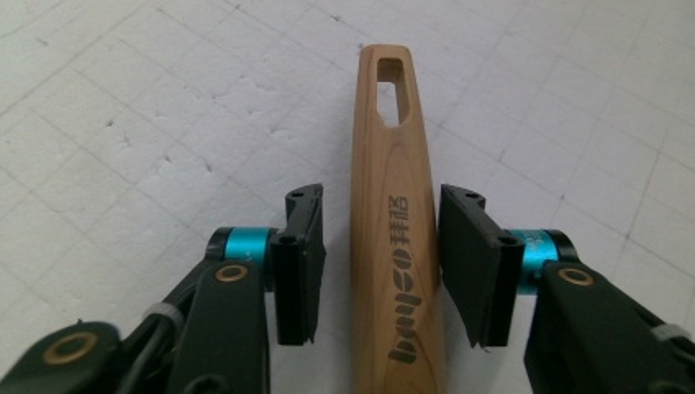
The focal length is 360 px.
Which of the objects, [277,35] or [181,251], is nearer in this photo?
[181,251]

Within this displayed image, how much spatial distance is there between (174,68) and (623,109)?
172mm

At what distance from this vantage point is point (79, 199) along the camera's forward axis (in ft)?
0.37

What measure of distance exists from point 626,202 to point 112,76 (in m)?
0.19

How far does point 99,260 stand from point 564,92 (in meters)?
0.17

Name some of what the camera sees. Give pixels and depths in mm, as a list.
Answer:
- wooden handle [394,271]: 86 mm

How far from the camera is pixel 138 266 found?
10.6 cm

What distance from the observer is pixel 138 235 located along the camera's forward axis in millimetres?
109

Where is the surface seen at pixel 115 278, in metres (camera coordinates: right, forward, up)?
(-0.069, 0.104, -0.024)

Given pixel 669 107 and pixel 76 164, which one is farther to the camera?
pixel 669 107

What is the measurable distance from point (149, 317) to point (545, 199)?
119 mm

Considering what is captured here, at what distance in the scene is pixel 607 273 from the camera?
11.3 centimetres

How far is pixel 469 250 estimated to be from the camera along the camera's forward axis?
7.7 centimetres

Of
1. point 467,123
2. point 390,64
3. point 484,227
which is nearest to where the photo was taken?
point 484,227

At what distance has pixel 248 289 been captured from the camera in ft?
0.20

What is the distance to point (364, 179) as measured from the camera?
0.10m

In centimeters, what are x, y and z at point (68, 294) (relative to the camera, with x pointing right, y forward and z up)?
(-8.1, 10.2, -2.8)

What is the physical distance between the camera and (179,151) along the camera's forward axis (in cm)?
12.0
